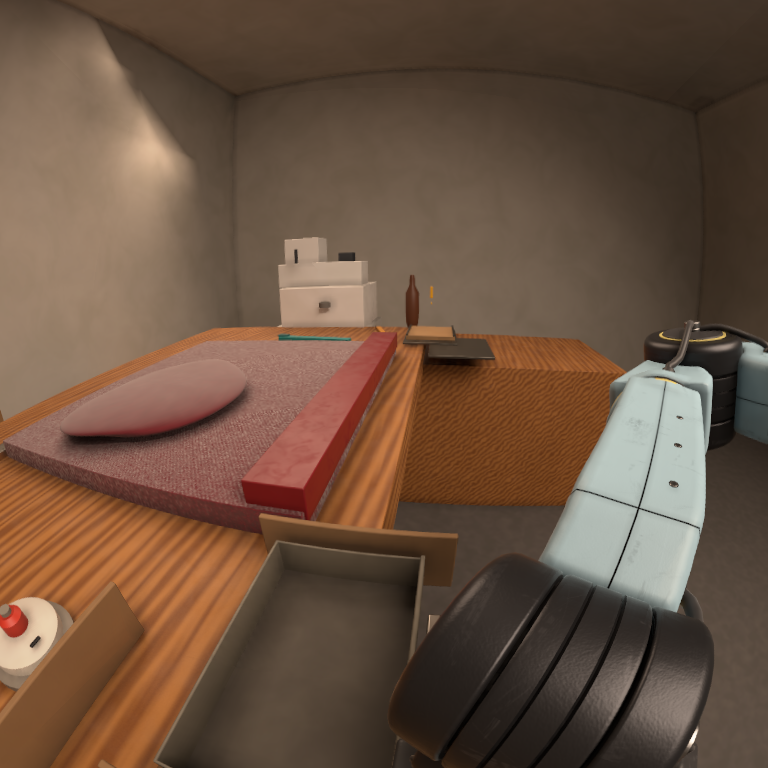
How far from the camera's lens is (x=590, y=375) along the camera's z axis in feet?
4.496

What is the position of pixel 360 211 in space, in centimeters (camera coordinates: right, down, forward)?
(-21.7, -159.1, 322.7)

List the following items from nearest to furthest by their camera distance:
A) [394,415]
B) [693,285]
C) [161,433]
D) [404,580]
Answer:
[404,580] → [161,433] → [394,415] → [693,285]

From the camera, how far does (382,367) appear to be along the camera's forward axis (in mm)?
1036

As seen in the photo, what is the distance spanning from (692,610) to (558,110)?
394.9 cm

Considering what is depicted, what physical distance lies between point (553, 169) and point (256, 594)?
3.708 meters

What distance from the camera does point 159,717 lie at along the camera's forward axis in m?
0.199

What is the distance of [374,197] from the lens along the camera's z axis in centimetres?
316.6

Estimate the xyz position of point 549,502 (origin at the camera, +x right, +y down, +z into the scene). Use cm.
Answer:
(77.1, 55.2, 158.3)

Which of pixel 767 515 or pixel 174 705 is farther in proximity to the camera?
pixel 767 515

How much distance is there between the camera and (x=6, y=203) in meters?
1.061

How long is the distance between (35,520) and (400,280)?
328.6 centimetres

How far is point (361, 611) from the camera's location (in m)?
0.336

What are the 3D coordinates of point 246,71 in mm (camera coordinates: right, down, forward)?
(-1263, -2871, 2462)

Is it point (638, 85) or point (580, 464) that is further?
point (638, 85)

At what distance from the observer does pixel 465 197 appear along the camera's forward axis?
304.8cm

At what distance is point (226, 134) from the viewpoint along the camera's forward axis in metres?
2.986

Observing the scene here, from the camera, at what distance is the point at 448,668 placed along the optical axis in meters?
0.064

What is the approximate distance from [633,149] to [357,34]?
8.889ft

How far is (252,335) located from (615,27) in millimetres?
3304

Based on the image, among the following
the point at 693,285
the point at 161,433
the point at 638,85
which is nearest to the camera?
the point at 161,433

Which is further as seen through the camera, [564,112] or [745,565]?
[564,112]

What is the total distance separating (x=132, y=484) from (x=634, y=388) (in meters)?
0.641
